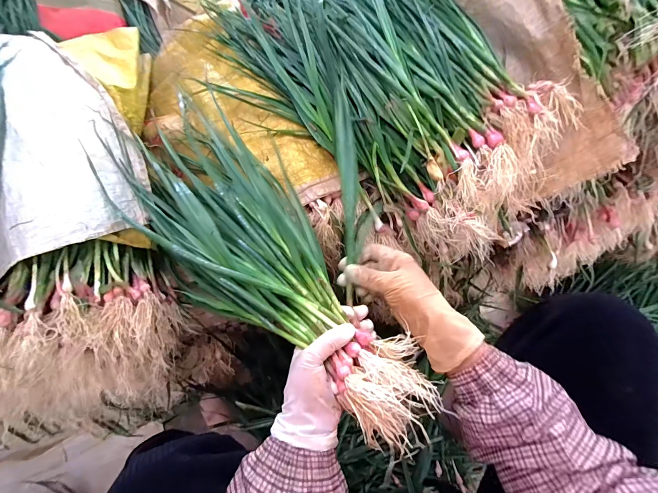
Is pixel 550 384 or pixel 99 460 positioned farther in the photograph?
pixel 99 460

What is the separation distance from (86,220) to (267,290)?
271 mm

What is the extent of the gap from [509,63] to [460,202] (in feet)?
0.770

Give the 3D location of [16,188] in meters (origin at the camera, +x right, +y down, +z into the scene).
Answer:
(-0.413, -0.077, 0.425)

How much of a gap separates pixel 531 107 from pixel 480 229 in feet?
0.563

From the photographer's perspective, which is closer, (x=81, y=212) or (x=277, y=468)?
(x=277, y=468)

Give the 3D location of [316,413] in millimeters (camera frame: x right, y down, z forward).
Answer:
(-12, 167, 320)

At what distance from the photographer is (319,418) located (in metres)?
0.321

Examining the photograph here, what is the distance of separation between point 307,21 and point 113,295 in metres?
0.500

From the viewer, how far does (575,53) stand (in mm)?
411

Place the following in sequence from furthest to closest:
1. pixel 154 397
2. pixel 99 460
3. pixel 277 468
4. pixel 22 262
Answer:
pixel 99 460, pixel 154 397, pixel 22 262, pixel 277 468

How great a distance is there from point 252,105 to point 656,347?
0.624 metres

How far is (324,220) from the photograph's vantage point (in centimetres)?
48.2

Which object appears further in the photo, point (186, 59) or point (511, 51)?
point (186, 59)

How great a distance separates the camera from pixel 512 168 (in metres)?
0.433

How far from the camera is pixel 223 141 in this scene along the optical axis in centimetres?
48.5

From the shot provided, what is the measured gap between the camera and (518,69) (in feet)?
1.574

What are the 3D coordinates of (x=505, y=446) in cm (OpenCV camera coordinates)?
(17.7, 20.1, 32.3)

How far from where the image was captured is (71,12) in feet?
2.197

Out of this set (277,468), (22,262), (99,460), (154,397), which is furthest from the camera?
(99,460)

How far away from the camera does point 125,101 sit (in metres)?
0.564

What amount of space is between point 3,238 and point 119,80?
33.8cm

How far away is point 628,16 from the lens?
1.324 ft
